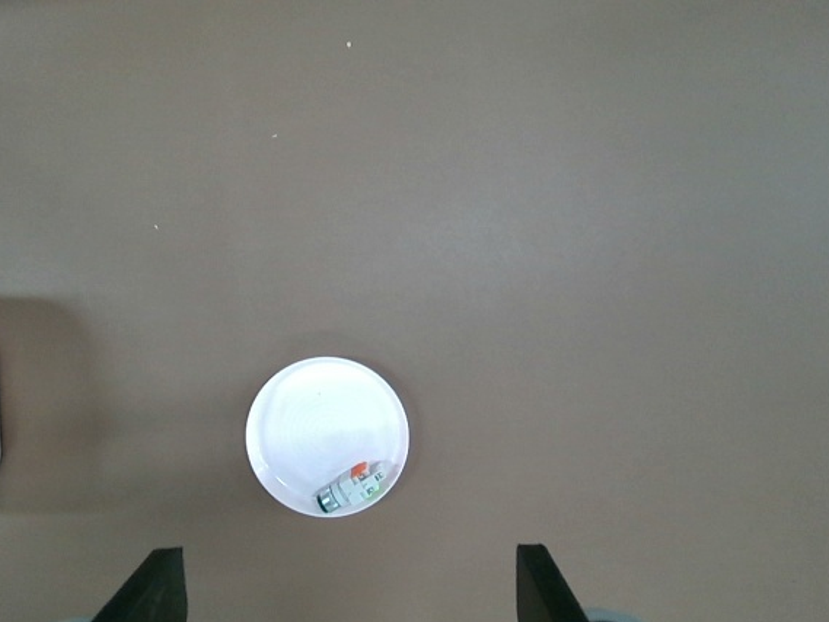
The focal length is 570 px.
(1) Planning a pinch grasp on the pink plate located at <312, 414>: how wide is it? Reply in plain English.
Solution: Around 18.3 cm, I'd say.
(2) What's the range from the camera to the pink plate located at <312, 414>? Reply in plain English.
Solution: Somewhere near 64.4 cm.
